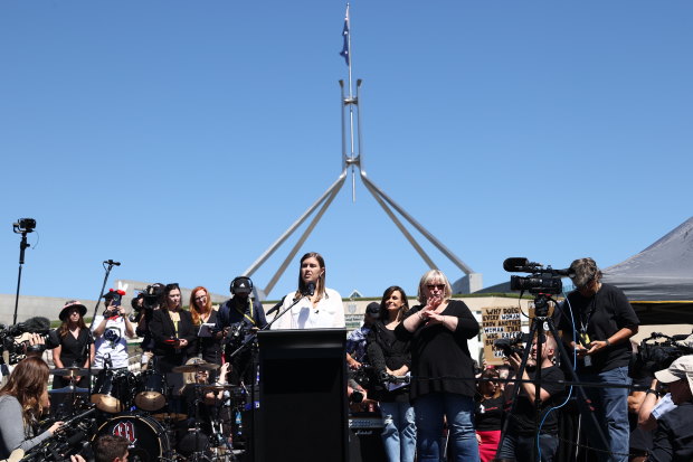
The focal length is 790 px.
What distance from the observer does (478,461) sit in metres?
5.53

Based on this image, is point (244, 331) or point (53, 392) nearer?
point (244, 331)

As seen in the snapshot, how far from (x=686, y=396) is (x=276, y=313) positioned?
9.81 feet

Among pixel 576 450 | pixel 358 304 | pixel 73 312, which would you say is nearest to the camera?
pixel 576 450

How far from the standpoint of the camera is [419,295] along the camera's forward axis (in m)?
5.97

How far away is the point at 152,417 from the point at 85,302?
1785 centimetres

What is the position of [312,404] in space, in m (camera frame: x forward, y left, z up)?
(4.04, 0.17, -0.89)

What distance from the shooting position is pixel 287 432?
399 centimetres

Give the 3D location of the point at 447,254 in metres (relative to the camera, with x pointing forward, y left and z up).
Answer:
(39.22, -5.02, -1.17)

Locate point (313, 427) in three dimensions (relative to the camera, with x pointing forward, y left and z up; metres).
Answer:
(4.01, 0.17, -1.00)

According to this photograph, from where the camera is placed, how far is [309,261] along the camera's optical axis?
21.0 ft

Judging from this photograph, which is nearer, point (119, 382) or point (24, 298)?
point (119, 382)

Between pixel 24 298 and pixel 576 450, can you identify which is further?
pixel 24 298

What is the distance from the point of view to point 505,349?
626 centimetres

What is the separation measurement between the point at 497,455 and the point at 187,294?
22.6 m

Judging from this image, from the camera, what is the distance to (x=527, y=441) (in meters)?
6.15

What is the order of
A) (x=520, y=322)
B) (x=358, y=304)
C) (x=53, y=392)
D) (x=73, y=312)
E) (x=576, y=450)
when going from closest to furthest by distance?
(x=576, y=450) → (x=53, y=392) → (x=73, y=312) → (x=520, y=322) → (x=358, y=304)

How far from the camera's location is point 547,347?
6.66 m

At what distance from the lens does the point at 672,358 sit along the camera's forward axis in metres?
5.67

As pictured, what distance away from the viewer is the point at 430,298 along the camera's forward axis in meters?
5.81

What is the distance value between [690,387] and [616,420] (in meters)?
1.72

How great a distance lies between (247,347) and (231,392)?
1263 millimetres

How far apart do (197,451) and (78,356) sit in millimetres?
2580
